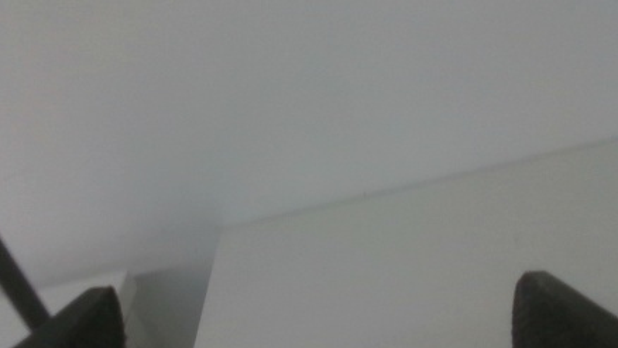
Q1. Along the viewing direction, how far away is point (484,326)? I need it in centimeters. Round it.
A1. 48cm

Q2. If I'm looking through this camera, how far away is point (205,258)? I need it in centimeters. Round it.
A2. 71cm

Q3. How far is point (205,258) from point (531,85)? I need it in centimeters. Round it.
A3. 39cm

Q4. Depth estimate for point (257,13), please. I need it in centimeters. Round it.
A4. 58cm

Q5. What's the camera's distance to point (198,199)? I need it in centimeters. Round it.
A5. 67cm

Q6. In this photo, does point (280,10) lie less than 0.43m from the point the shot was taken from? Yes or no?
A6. no

